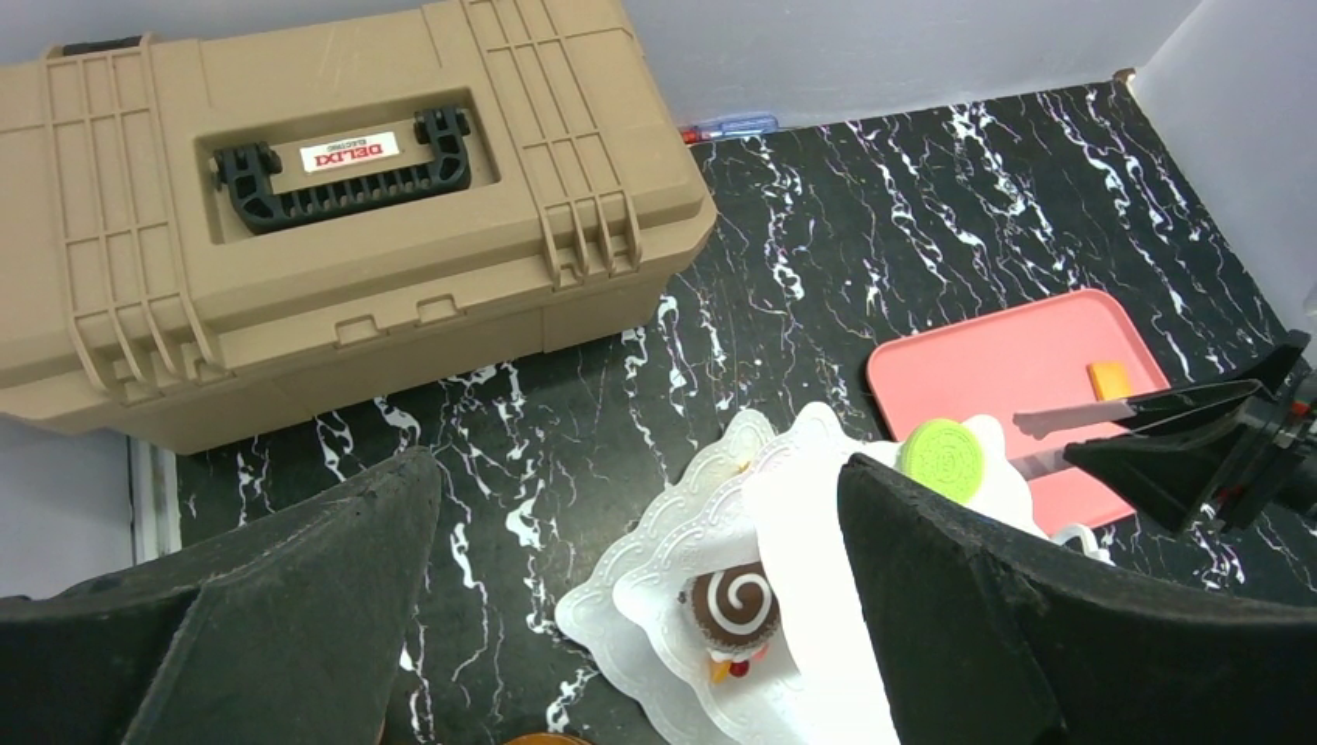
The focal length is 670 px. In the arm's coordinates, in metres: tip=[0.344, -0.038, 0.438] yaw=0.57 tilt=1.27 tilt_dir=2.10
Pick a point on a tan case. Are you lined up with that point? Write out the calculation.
Tan case: pixel (199, 326)
Spot straight below the gripper: (566, 598)
Error right in the picture ≈ -0.213 m
Error up in the picture ≈ 0.124 m
Picture right, in the arm's axes = (cos(yaw), sin(yaw)) = (cos(0.57), sin(0.57)) = (0.842, 0.540)
Picture up, in the arm's axes = (-sin(yaw), cos(yaw)) = (-0.540, 0.842)
Move = error right × picture right + error up × picture up = -0.213 × (0.842, 0.540) + 0.124 × (-0.540, 0.842) = (-0.246, -0.011) m
Target = tip + move = (0.344, -0.038) + (-0.246, -0.011) = (0.098, -0.049) m
Distance to move = √((-0.246)² + (-0.011)²) = 0.246 m
Lined up (within 0.02 m)? 0.246 ≥ 0.02, so no
